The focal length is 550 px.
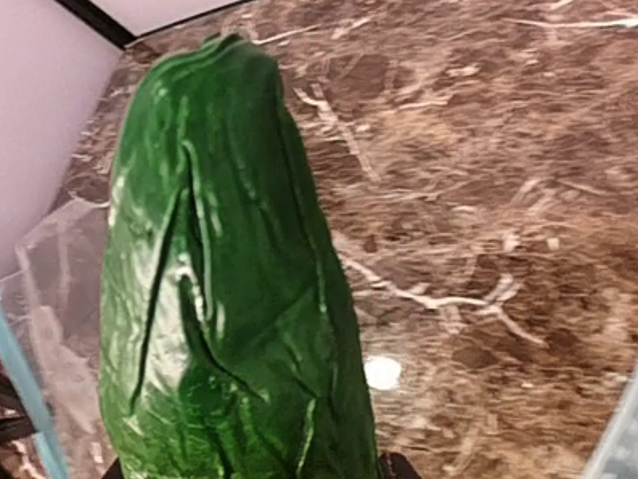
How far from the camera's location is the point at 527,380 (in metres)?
0.326

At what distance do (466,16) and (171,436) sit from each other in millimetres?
490

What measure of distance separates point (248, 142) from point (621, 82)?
39.2 cm

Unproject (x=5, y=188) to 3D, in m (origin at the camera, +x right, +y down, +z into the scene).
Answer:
(-0.508, -0.077, 0.792)

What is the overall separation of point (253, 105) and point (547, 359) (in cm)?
31.5

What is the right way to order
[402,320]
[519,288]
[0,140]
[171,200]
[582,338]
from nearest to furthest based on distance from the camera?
1. [171,200]
2. [582,338]
3. [519,288]
4. [402,320]
5. [0,140]

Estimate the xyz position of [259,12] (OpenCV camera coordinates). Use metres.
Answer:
(-0.074, -0.296, 0.673)

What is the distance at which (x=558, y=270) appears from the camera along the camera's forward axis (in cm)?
34.2

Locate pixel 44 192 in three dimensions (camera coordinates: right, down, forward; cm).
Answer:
(-46.4, -7.6, 84.9)

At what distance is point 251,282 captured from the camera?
2.60 inches

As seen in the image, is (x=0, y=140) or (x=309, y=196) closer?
(x=309, y=196)

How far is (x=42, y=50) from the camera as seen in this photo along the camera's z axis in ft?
2.687

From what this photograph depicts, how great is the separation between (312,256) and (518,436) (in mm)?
301

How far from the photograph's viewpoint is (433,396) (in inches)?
14.06

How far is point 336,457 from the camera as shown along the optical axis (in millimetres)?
71

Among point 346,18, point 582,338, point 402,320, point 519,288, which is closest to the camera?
point 582,338

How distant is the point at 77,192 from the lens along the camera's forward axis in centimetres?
76.8

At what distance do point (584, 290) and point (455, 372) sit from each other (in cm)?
10.0

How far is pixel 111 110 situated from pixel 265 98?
83.3 centimetres

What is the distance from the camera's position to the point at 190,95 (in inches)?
2.49

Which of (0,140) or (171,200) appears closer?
(171,200)

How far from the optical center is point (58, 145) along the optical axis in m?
0.864
